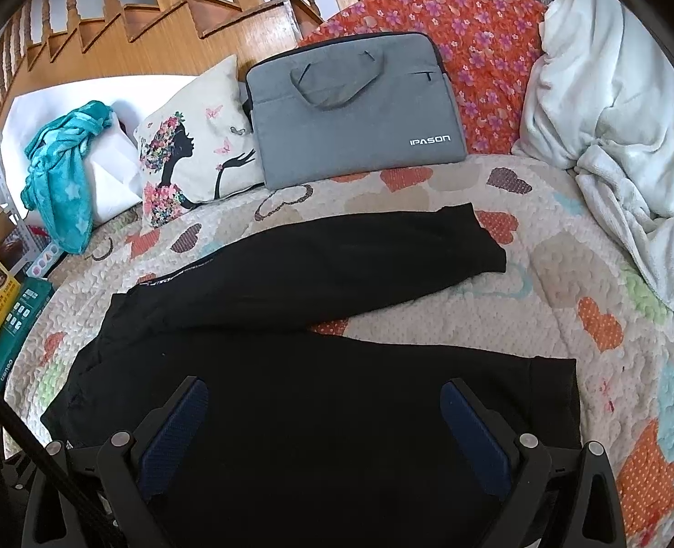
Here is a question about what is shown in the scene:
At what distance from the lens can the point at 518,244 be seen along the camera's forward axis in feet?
0.847

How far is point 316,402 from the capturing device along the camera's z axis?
173 millimetres

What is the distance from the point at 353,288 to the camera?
0.804 feet

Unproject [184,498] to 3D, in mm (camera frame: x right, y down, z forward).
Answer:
(-107, 156, 127)

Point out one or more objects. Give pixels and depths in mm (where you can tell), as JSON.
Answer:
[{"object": "printed cushion", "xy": [191, 148], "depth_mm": 502}, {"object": "pants", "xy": [329, 394], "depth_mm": 177}, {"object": "teal cloth", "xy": [61, 185]}, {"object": "heart-patterned quilt", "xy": [578, 276]}, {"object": "grey laptop bag", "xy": [356, 123], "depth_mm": 450}, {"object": "white blanket", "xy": [615, 120]}]

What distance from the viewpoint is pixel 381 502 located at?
0.114m

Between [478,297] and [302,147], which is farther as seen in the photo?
[302,147]

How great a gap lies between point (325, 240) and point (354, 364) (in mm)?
155

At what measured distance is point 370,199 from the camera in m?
0.386

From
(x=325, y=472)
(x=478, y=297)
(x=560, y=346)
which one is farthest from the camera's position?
(x=478, y=297)

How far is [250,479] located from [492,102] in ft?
2.244

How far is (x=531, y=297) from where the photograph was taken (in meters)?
0.204

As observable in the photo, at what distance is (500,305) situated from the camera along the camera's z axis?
0.206 m

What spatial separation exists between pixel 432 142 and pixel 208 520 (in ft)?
1.811

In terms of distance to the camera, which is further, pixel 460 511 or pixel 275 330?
pixel 275 330

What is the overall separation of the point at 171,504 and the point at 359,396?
16.4 cm

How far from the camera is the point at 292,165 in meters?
0.493

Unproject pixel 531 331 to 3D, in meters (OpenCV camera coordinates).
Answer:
(0.154, 0.041, 0.179)
